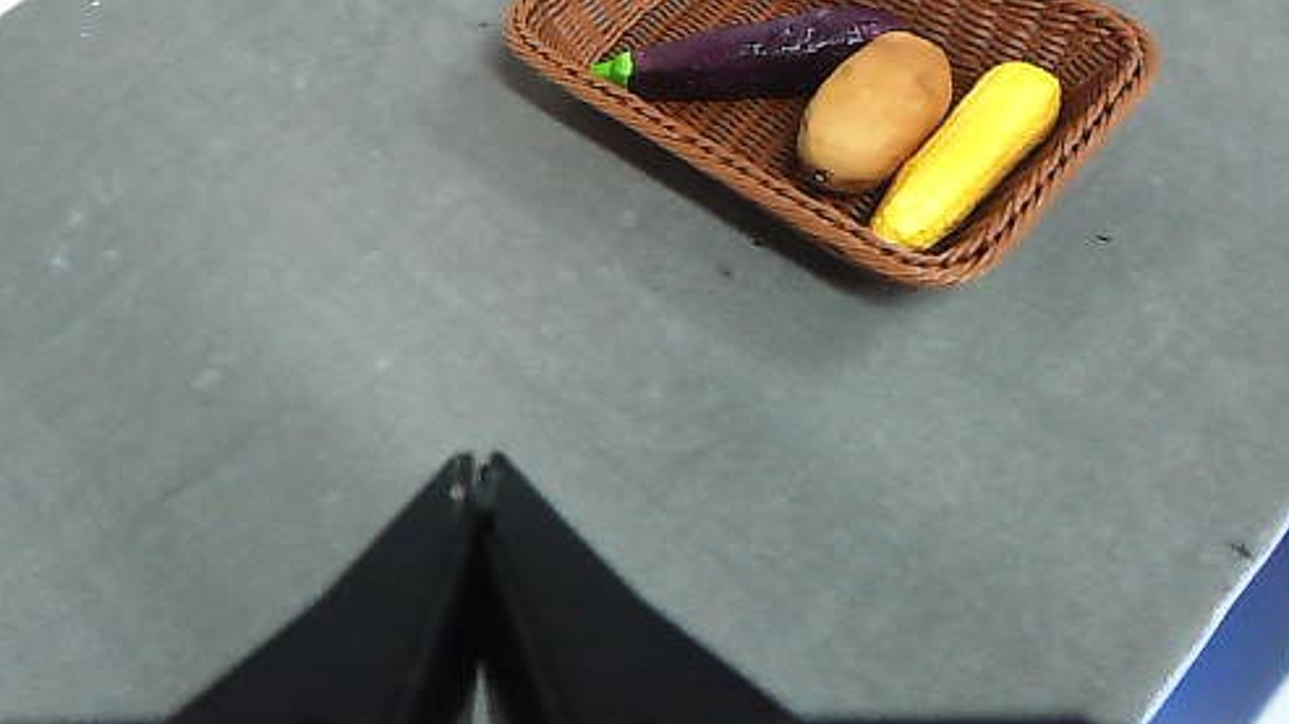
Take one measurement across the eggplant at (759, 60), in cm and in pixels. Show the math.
Real span: about 12.9 cm
Edge pixels: (624, 87), (868, 39)
Apparent span = sqrt((868 - 624)^2 + (87 - 39)^2) = 249 px
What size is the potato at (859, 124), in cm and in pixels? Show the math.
Real span: about 9.2 cm
Edge pixels: (810, 178), (935, 44)
Apparent span = sqrt((935 - 810)^2 + (178 - 44)^2) = 183 px
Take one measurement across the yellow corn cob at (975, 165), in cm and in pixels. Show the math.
Real span: about 3.6 cm
Edge pixels: (939, 130), (995, 185)
Apparent span = sqrt((995 - 939)^2 + (185 - 130)^2) = 78 px
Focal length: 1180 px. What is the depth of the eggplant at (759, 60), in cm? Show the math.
Distance from the camera = focal length * real span / apparent span = 1180 * 12.9 / 249 = 61.1 cm
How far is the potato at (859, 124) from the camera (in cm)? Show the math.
Distance from the camera = focal length * real span / apparent span = 1180 * 9.2 / 183 = 59.3 cm
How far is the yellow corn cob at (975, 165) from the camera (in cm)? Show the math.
Distance from the camera = focal length * real span / apparent span = 1180 * 3.6 / 78 = 54.5 cm
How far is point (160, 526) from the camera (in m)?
0.586
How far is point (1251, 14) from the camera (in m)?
0.651
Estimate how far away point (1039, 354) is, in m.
0.557
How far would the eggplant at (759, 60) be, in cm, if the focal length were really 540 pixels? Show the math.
Distance from the camera = focal length * real span / apparent span = 540 * 12.9 / 249 = 28.0 cm
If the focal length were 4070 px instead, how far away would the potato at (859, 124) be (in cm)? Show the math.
Distance from the camera = focal length * real span / apparent span = 4070 * 9.2 / 183 = 204.6 cm
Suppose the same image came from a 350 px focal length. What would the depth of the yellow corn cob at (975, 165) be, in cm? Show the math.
Distance from the camera = focal length * real span / apparent span = 350 * 3.6 / 78 = 16.2 cm
